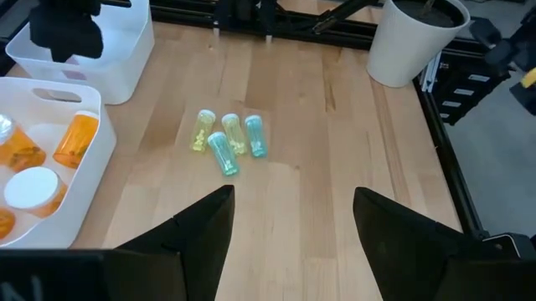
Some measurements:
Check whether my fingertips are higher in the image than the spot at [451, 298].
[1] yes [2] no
[1] yes
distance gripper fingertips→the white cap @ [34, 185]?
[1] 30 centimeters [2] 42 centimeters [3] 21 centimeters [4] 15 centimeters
[1] 30 centimeters
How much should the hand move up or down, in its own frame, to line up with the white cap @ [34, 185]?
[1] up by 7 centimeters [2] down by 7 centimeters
[2] down by 7 centimeters
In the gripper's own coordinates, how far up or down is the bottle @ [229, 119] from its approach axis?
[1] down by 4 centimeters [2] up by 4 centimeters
[1] down by 4 centimeters
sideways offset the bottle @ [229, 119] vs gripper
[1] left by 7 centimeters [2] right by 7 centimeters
[1] left by 7 centimeters
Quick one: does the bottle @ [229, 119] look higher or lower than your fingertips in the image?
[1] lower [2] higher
[2] higher
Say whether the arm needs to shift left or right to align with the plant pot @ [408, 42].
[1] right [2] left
[1] right
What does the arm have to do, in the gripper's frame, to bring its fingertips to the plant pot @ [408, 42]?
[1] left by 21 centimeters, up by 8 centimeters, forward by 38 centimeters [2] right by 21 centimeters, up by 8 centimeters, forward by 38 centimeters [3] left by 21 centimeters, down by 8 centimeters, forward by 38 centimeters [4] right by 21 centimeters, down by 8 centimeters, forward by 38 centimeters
[2] right by 21 centimeters, up by 8 centimeters, forward by 38 centimeters
